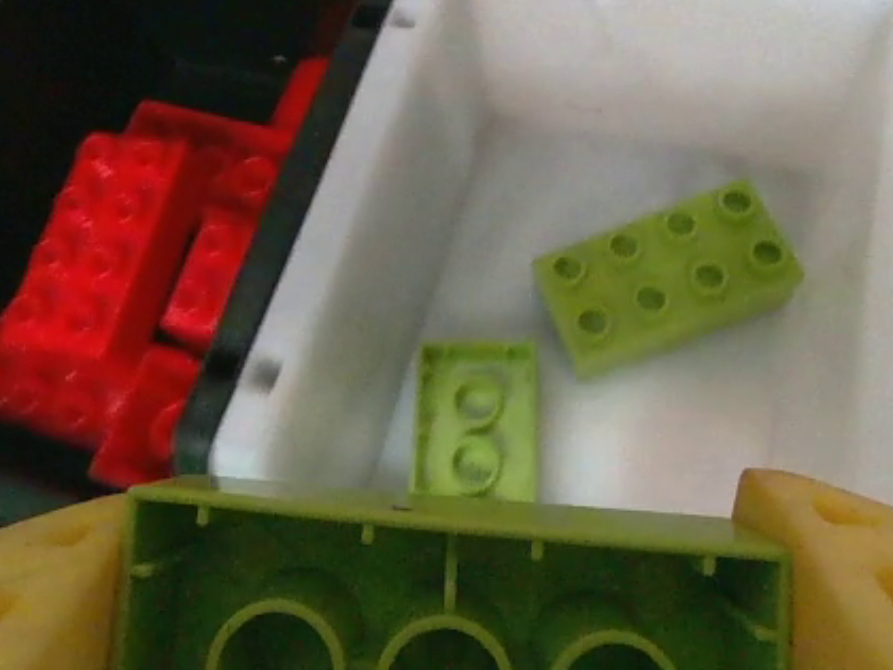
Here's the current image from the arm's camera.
Input: Are you pointing at the long green brick at (672, 273) closely enough that the miss is under 1 inch?
Options: Yes | No
Output: No
Input: How far does the camera sit from the long green brick at (672, 273)?
Options: 4 inches | 17 inches | 8 inches
Output: 8 inches
Input: The short green brick at (477, 415): nearer than 4 inches to the end effector's fingertips?
Options: No | Yes
Output: No
Input: If I'm looking through this camera, how far away is the held lime green brick at (434, 643)?
Options: 3 inches | 2 inches
Output: 3 inches
